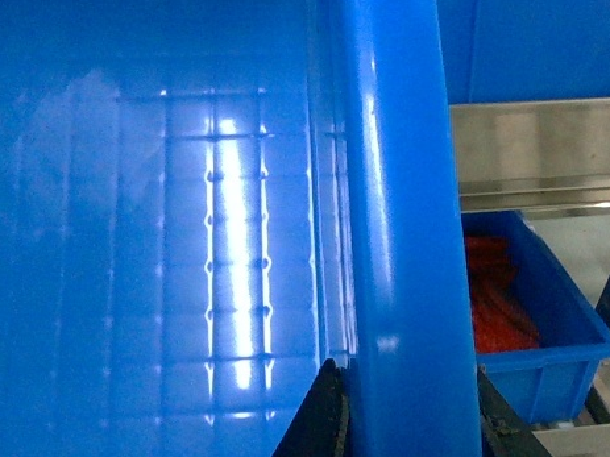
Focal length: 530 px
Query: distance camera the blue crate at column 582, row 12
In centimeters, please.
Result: 39 centimeters
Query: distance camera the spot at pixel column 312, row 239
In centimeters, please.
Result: 23 centimeters
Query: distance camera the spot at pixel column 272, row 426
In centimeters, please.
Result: 21 centimeters
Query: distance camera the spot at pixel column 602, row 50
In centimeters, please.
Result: 41 centimeters
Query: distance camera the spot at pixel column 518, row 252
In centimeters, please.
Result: 94 centimeters
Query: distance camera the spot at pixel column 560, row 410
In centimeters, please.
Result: 79 centimeters
